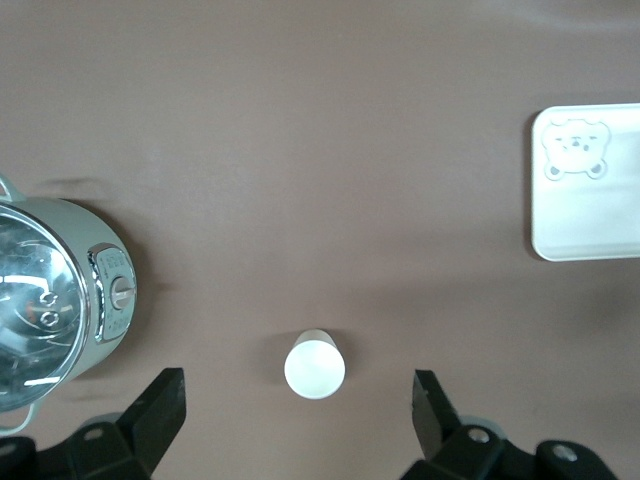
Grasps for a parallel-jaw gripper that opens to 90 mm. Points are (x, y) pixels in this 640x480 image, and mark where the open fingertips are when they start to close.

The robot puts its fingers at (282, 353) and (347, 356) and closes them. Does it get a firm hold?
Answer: Yes

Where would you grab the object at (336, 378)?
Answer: [[280, 361], [348, 360]]

